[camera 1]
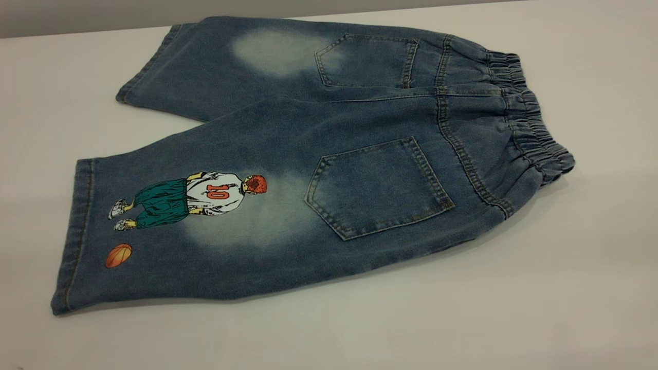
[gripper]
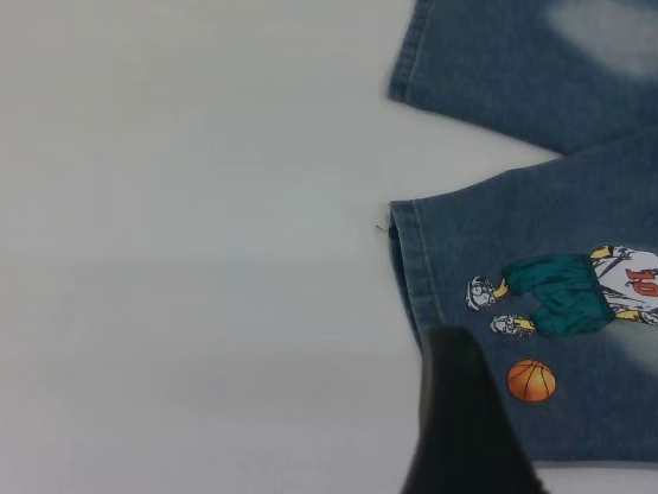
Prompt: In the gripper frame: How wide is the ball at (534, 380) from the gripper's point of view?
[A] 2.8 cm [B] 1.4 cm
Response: A

